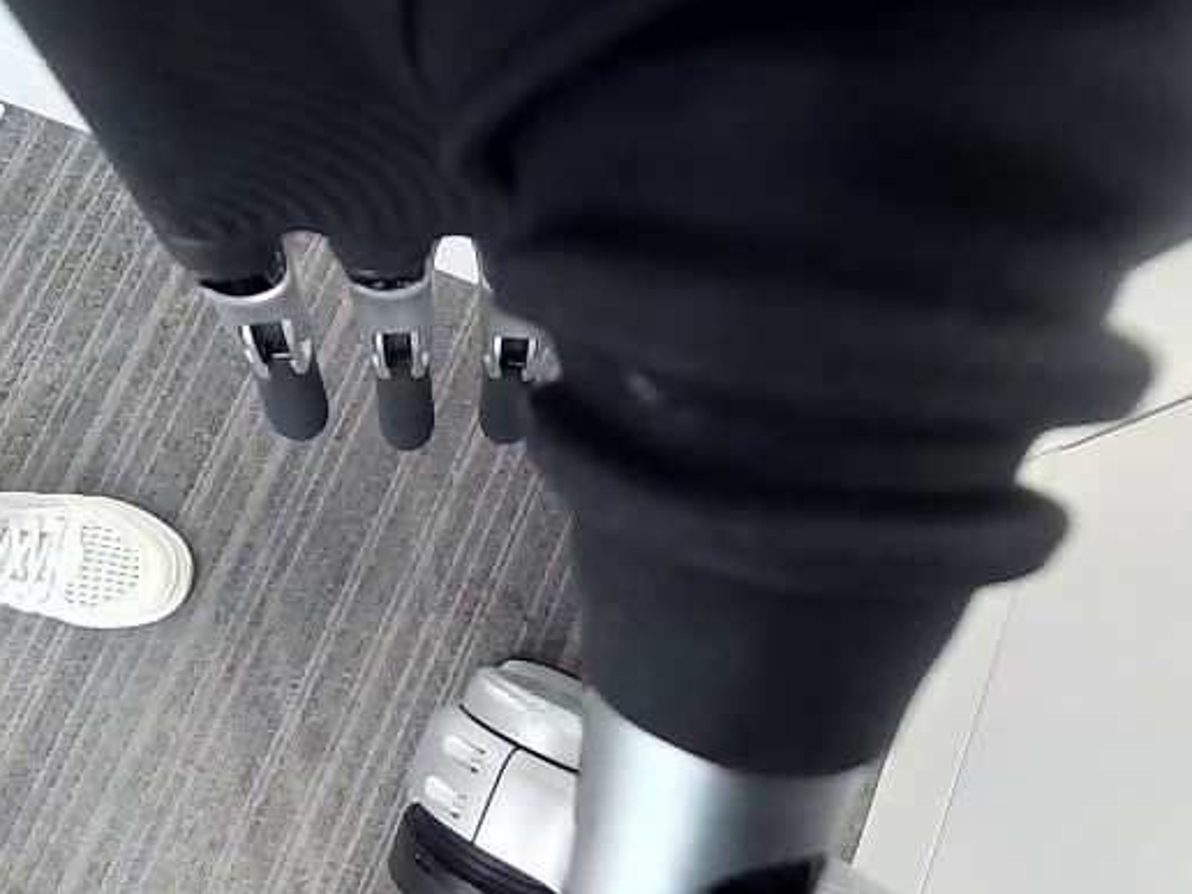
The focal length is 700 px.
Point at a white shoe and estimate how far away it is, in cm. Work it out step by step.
Location: (79, 560)
Edge pixels: (34, 611), (56, 496)
Size in pixels = √((56 − 34)² + (611 − 496)²) = 117 px
True size ≈ 9.2 cm
Depth = focal length × true size / size in pixels = 700 × 9.2 / 117 = 55.0 cm
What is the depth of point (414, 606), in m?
0.594
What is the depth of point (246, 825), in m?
0.564
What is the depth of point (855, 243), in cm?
5.9
